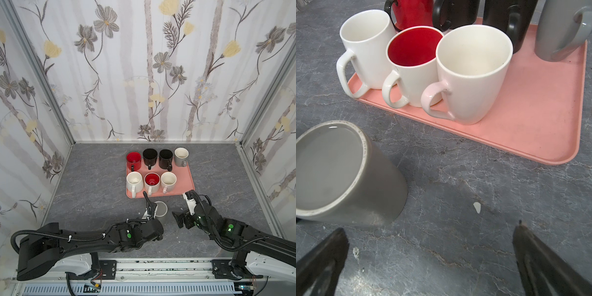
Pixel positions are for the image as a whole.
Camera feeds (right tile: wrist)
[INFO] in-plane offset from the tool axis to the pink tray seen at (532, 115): 15.7 centimeters to the right and 0.8 centimeters up
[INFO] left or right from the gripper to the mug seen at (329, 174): left
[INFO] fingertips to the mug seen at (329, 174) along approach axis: 5.3 centimeters
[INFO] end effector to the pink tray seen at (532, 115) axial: 17.8 centimeters
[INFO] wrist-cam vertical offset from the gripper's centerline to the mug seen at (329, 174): 0.2 centimeters up
